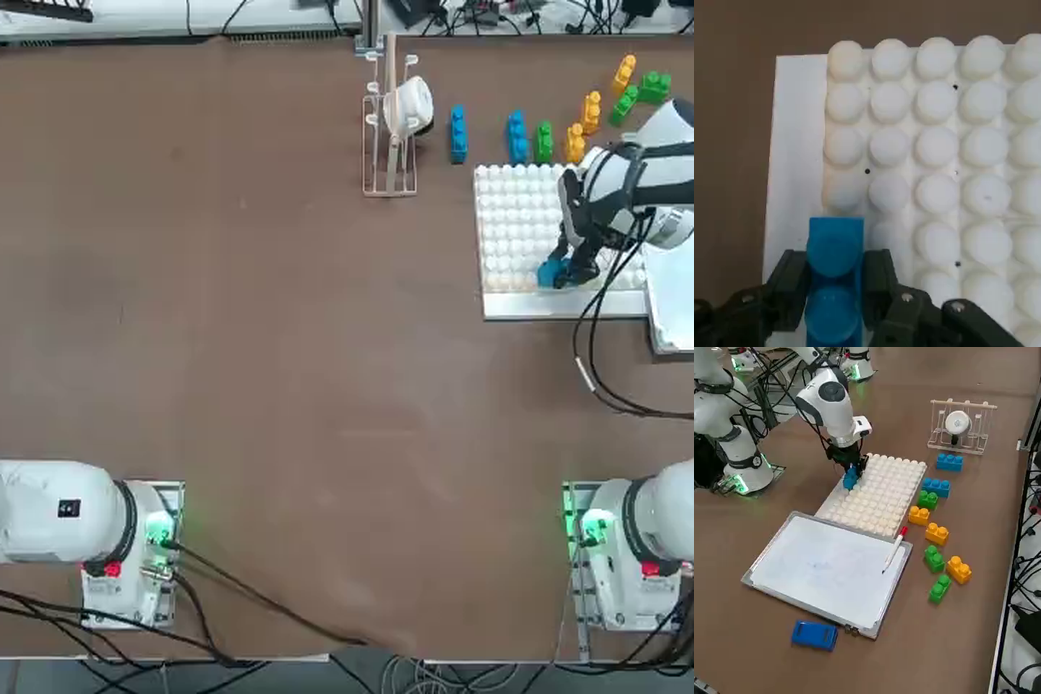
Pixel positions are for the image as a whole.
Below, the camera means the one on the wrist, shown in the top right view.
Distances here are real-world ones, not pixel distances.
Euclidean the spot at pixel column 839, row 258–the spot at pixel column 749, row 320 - 4.7 centimetres
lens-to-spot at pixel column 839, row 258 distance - 12.8 centimetres
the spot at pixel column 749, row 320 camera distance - 9.0 centimetres
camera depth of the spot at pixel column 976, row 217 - 18.4 centimetres
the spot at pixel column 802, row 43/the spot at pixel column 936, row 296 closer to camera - the spot at pixel column 936, row 296
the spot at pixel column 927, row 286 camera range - 17.5 centimetres
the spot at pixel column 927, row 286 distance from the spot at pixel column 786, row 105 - 16.6 centimetres
